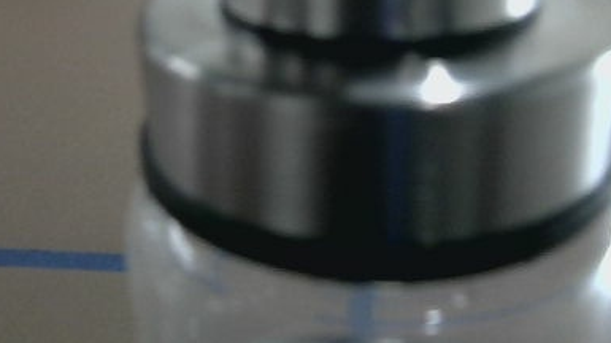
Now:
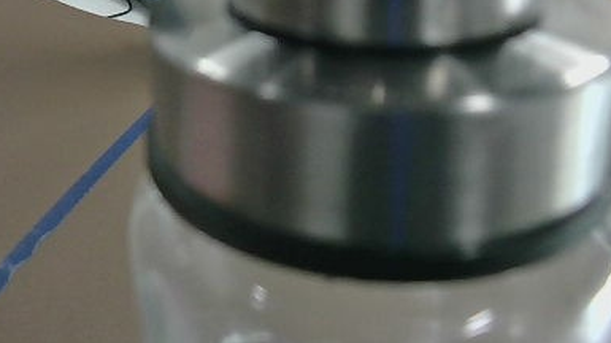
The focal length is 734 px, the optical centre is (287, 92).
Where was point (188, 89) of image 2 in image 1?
moved
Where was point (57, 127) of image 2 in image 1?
out of view
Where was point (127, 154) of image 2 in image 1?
out of view
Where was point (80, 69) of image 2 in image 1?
out of view
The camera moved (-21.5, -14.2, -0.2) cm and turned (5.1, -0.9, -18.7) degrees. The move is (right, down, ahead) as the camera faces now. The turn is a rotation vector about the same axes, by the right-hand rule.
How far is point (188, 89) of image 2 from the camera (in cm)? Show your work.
Same point in image 1: it moved, so can't triangulate
Depth ≈ 24.5 cm
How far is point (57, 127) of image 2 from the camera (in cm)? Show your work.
Same point in image 1: out of view, so can't triangulate
Depth ≈ 48.2 cm
